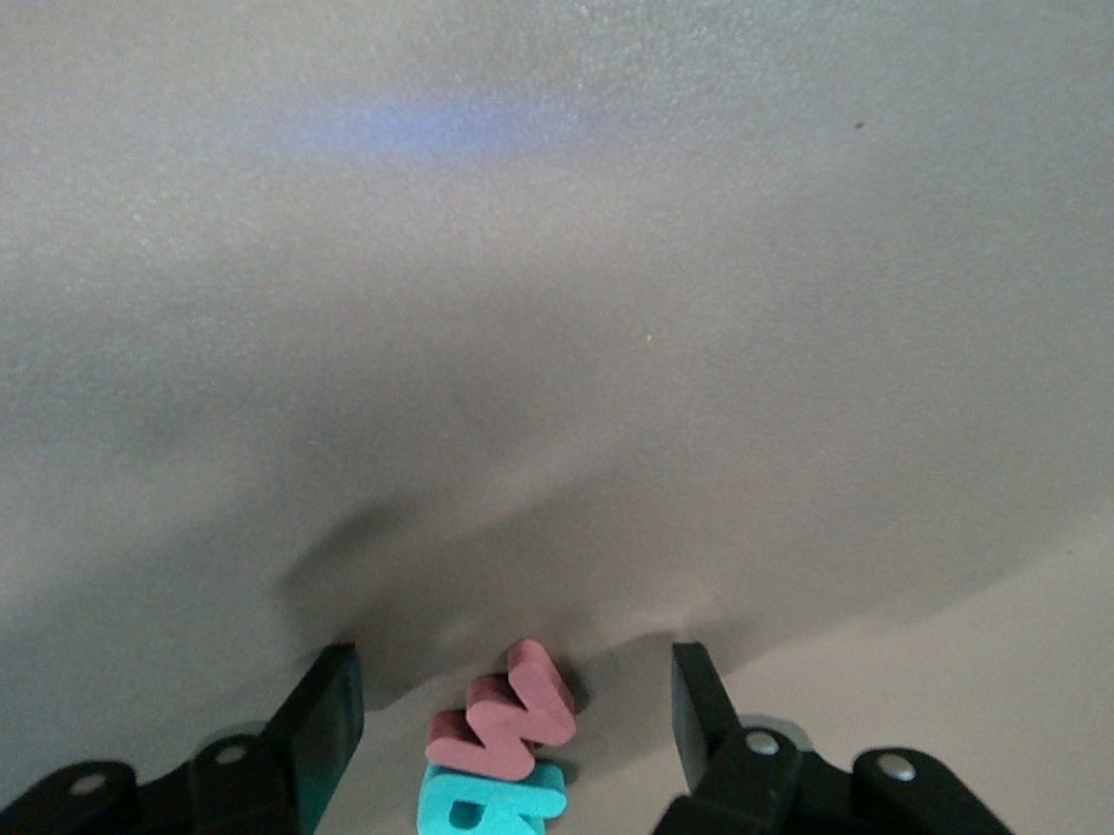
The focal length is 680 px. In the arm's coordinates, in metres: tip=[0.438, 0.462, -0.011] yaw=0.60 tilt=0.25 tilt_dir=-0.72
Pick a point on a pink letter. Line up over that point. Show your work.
Pink letter: pixel (505, 719)
Spot straight below the gripper: (516, 665)
Offset right in the image ≈ -0.002 m
Offset up in the image ≈ -0.003 m
Image right, in the arm's axes = (cos(yaw), sin(yaw)) = (cos(0.60), sin(0.60)) = (0.825, 0.565)
Image up, in the arm's axes = (-sin(yaw), cos(yaw)) = (-0.565, 0.825)
Move = offset right × image right + offset up × image up = -0.002 × (0.825, 0.565) + (-0.003) × (-0.565, 0.825) = (0.000, -0.004) m
Target = tip + move = (0.438, 0.462) + (0.000, -0.004) = (0.438, 0.458) m
Length of the move = √(0.000² + (-0.004)²) = 0.004 m
Lined up already (within 0.02 m)? 0.004 < 0.02, so yes
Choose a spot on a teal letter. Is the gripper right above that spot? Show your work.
Teal letter: pixel (491, 797)
Spot straight below the gripper: (516, 665)
Offset right in the image ≈ -0.007 m
Offset up in the image ≈ -0.026 m
Image right, in the arm's axes = (cos(yaw), sin(yaw)) = (cos(0.60), sin(0.60)) = (0.825, 0.565)
Image up, in the arm's axes = (-sin(yaw), cos(yaw)) = (-0.565, 0.825)
Move = offset right × image right + offset up × image up = -0.007 × (0.825, 0.565) + (-0.026) × (-0.565, 0.825) = (0.009, -0.025) m
Target = tip + move = (0.438, 0.462) + (0.009, -0.025) = (0.447, 0.437) m
Length of the move = √(0.009² + (-0.025)²) = 0.027 m
Lined up (within 0.02 m)? 0.027 ≥ 0.02, so no
